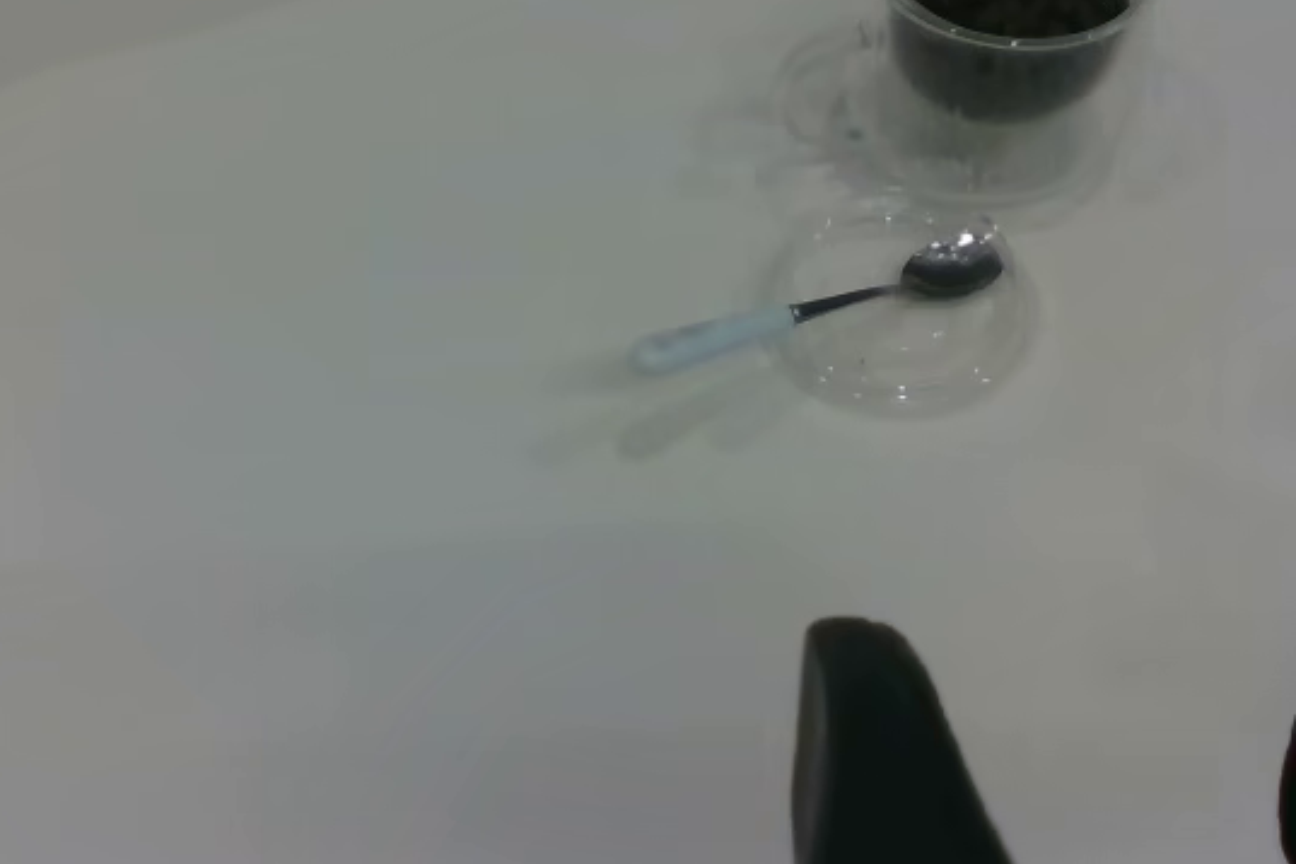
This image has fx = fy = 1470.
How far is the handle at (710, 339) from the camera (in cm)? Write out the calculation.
Real size ≈ 5.6 cm
Edge pixels: (630, 362), (793, 316)
Size in the image = √((793 - 630)² + (362 - 316)²) = 169 px
Depth = focal length · real size / size in the image = 1470 · 5.6 / 169 = 48.7 cm
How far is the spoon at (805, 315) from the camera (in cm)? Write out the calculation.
Real size ≈ 13.0 cm
Edge pixels: (638, 371), (998, 252)
Size in the image = √((998 - 638)² + (371 - 252)²) = 379 px
Depth = focal length · real size / size in the image = 1470 · 13.0 / 379 = 50.4 cm
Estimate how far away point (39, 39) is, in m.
0.62
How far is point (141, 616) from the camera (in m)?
0.44
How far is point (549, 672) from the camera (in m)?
0.42
